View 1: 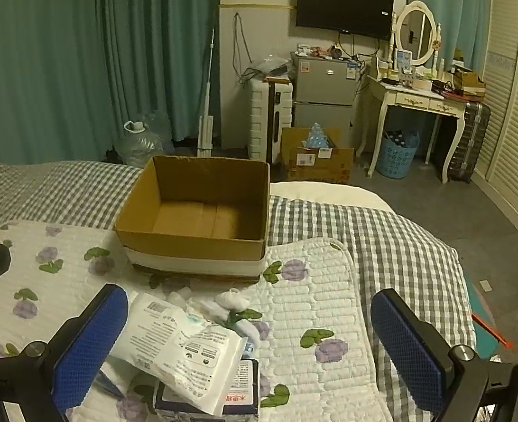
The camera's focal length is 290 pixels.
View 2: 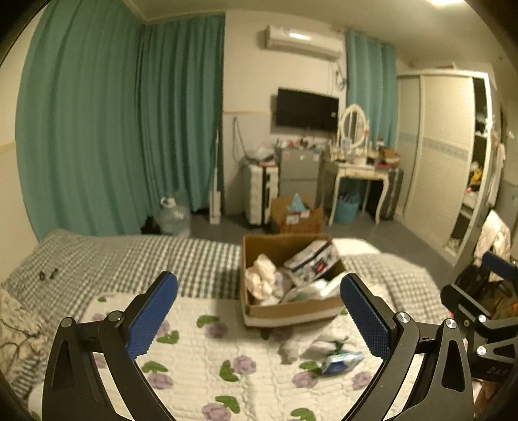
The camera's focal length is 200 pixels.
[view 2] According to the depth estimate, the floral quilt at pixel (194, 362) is 284 mm from the camera.
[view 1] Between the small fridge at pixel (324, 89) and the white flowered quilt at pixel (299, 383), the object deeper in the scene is the small fridge.
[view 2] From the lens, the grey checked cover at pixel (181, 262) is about 504 mm away.
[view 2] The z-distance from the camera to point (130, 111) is 1450 mm.
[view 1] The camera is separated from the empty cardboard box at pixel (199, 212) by 557 mm.
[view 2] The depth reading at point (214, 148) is 2011 mm.
